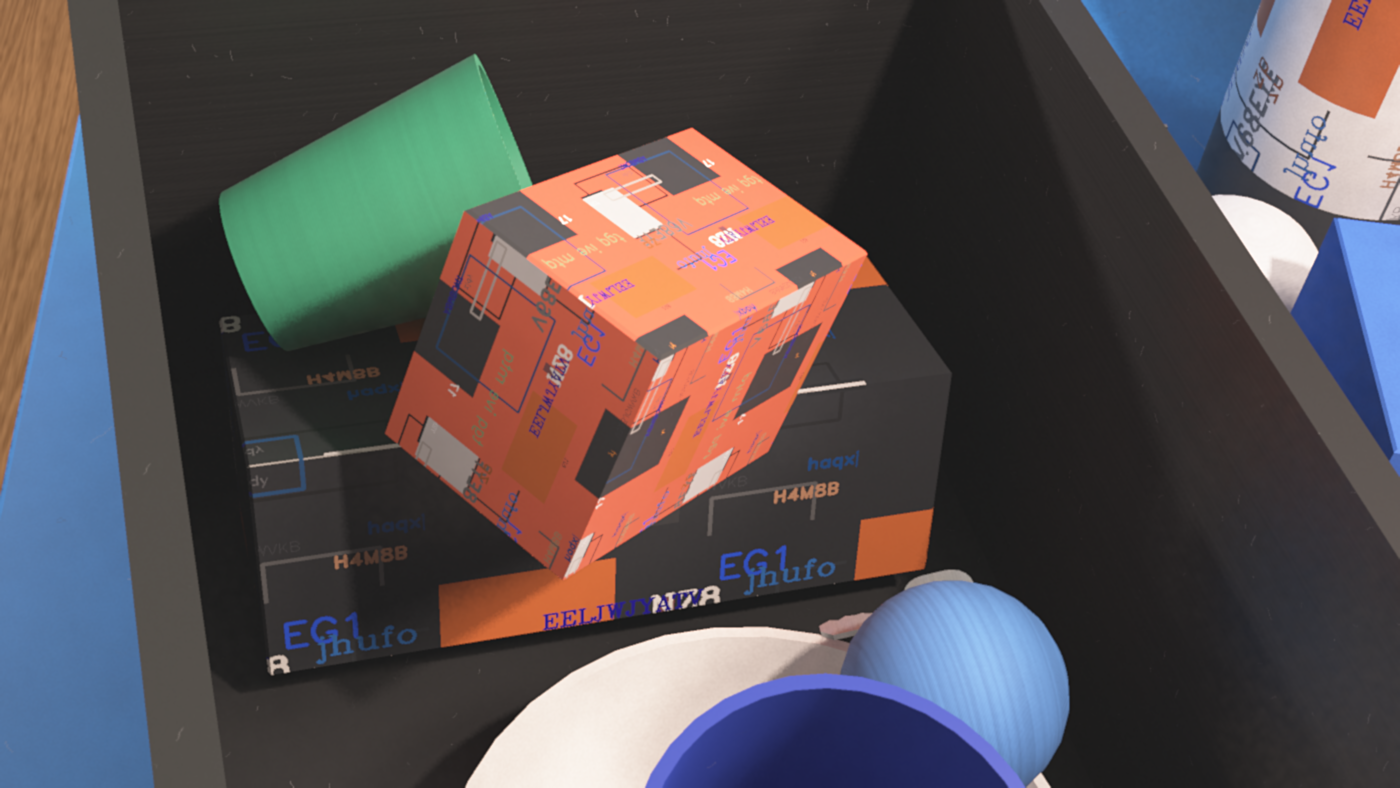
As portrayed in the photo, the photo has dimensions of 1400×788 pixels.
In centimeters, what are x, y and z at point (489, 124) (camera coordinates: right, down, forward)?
(-5.3, -6.8, 49.7)

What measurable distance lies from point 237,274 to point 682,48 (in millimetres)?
151

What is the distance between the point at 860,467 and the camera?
0.55m

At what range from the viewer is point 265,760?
531mm

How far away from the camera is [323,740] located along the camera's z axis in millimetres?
537

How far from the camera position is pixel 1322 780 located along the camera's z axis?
0.44 metres

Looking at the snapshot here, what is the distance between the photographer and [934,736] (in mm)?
383

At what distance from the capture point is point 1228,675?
1.555 ft

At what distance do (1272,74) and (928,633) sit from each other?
30.1cm

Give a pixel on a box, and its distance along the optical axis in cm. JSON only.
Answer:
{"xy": [618, 343], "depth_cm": 43.0}

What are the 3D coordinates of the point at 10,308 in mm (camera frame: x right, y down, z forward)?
(-540, -67, 1534)

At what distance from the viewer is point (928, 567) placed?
0.60m

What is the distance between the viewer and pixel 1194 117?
30.72 inches

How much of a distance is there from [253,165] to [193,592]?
230 millimetres

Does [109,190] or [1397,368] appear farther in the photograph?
[1397,368]

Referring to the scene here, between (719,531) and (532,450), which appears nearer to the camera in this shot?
(532,450)

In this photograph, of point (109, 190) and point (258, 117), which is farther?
point (258, 117)

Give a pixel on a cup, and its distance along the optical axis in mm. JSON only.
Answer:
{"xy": [371, 210], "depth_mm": 500}
